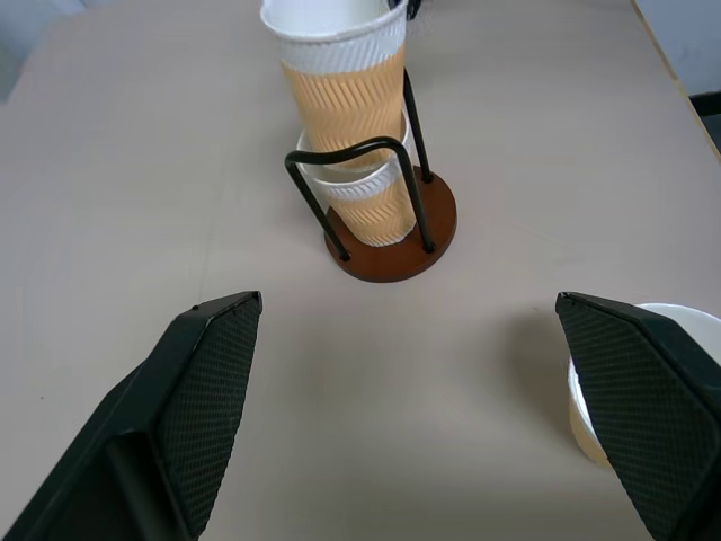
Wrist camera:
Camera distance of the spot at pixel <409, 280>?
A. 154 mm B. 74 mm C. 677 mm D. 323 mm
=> D. 323 mm
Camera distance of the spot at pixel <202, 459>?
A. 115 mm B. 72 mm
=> B. 72 mm
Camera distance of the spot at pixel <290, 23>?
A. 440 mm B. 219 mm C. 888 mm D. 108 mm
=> B. 219 mm
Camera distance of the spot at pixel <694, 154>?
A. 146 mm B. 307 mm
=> B. 307 mm
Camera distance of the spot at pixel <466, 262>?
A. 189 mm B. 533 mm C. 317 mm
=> C. 317 mm
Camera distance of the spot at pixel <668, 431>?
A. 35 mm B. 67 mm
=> B. 67 mm
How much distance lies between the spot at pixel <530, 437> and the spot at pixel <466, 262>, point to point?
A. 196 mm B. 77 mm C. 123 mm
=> C. 123 mm
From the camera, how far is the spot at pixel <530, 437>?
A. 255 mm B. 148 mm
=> A. 255 mm
